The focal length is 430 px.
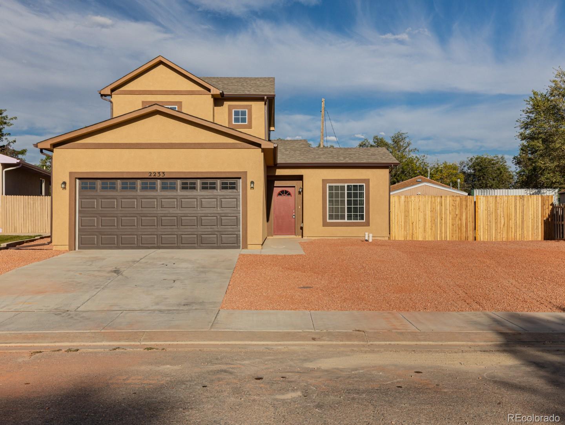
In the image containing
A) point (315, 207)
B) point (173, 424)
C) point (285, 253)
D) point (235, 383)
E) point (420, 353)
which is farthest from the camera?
point (315, 207)

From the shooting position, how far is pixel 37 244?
17.9 meters

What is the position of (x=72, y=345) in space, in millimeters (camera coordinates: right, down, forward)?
(-3081, 1959, 6355)

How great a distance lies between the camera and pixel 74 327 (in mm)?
7168

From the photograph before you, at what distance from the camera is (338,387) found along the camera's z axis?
4.73 metres

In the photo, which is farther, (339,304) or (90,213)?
(90,213)

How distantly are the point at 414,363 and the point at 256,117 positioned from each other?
16905mm

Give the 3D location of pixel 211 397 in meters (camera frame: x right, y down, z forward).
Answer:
(-0.73, 1.89, 4.44)

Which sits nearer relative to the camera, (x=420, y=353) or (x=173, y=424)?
(x=173, y=424)

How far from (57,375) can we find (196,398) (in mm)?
1935

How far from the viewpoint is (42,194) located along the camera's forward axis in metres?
30.6

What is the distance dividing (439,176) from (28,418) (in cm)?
7740

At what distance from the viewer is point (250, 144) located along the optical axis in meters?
15.7

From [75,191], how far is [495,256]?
47.5ft

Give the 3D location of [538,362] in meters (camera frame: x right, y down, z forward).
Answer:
(3.33, 1.95, 5.62)

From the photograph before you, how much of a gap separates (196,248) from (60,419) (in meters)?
11.6

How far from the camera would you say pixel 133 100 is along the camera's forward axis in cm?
1998

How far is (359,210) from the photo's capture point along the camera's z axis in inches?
805

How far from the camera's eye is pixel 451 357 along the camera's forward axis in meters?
5.84

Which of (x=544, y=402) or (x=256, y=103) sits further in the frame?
(x=256, y=103)

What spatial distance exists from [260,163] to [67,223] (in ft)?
23.5

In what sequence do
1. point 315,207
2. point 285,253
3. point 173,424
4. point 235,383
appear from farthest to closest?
point 315,207
point 285,253
point 235,383
point 173,424

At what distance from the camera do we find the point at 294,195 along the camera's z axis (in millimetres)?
21062
